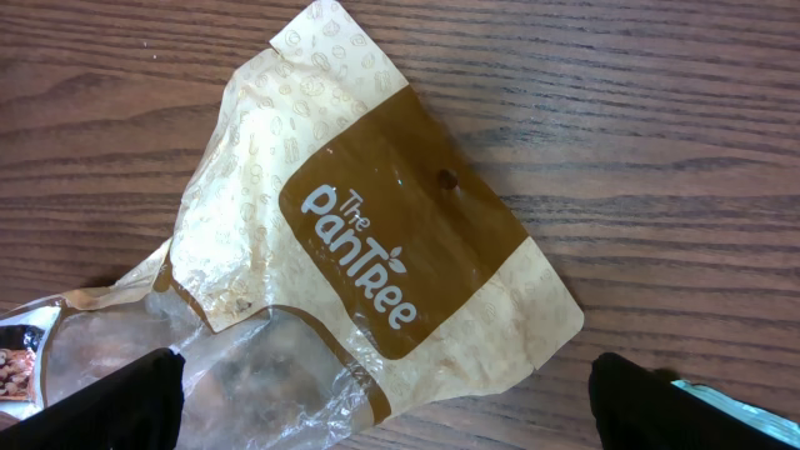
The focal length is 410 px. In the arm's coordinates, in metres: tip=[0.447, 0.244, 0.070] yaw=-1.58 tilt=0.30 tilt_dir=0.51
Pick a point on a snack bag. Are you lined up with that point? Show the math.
Snack bag: at (351, 291)
Spot straight below the gripper: (415, 306)
Offset right in the picture ≈ -0.021 m
Offset up in the picture ≈ 0.005 m
Picture right, in the arm's axes = (cos(yaw), sin(yaw)) = (cos(-1.58), sin(-1.58)) = (-0.009, -1.000)
Picture up, in the arm's axes = (-sin(yaw), cos(yaw)) = (1.000, -0.009)
Move = offset right × picture right + offset up × picture up = -0.021 × (-0.009, -1.000) + 0.005 × (1.000, -0.009) = (0.005, 0.021) m
Goal = tip + move = (0.447, 0.244) + (0.005, 0.021) = (0.452, 0.265) m
Length of the move = √(0.005² + 0.021²) = 0.022 m
Lined up (within 0.02 m)? 0.022 ≥ 0.02, so no
